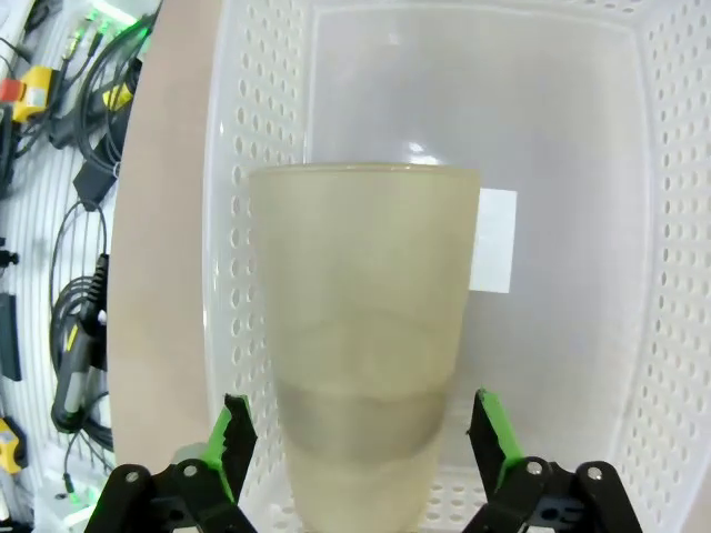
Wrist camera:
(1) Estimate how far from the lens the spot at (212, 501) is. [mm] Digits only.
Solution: 86
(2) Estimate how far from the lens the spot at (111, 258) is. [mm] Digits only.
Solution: 263
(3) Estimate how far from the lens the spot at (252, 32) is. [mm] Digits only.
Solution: 146
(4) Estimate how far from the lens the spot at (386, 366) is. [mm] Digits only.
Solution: 126
